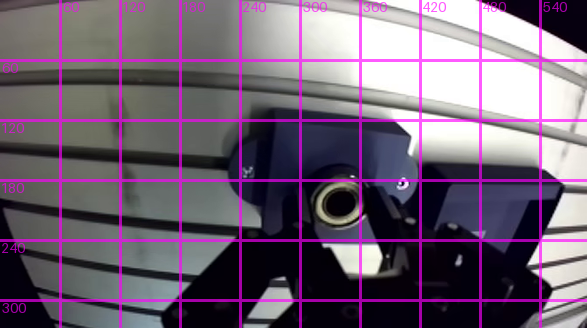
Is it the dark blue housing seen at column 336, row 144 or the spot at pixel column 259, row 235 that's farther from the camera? the dark blue housing seen at column 336, row 144
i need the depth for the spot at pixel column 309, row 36 6.6 inches
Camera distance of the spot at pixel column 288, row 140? 6.6 inches
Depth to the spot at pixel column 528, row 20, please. 6.5 inches
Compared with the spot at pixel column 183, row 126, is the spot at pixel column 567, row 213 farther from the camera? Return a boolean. true
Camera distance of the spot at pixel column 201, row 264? 9.2 inches
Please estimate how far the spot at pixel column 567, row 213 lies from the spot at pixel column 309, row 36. 12.4 inches
